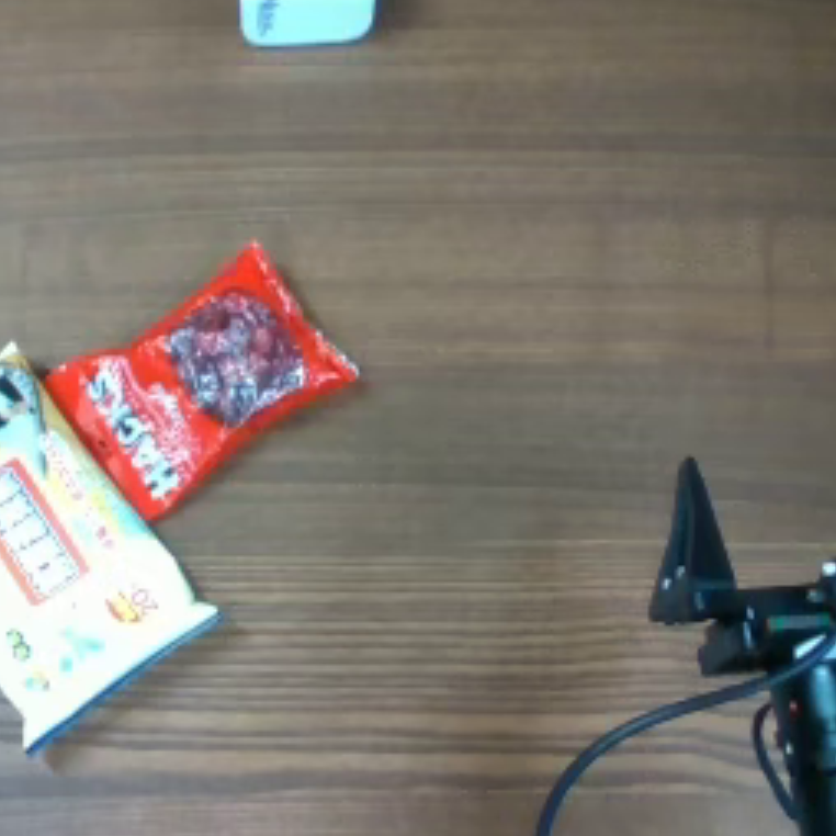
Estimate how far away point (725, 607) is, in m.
0.69
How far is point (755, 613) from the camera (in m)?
0.68
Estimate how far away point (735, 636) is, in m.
0.68
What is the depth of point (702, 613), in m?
0.70
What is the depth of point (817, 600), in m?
0.68
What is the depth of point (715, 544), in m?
0.70
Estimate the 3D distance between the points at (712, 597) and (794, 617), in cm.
3.8
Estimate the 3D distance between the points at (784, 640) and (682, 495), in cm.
9.2
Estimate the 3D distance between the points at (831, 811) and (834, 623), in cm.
8.3
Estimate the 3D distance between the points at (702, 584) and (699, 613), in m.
0.02
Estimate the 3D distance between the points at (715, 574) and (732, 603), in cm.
1.6
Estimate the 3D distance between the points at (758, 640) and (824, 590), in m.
0.04
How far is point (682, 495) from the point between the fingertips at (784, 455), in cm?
5.6
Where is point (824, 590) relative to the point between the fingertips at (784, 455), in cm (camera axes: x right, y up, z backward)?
-0.3, -6.1, 5.9
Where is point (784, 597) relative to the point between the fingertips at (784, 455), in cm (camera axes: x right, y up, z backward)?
-2.2, -6.4, 6.0
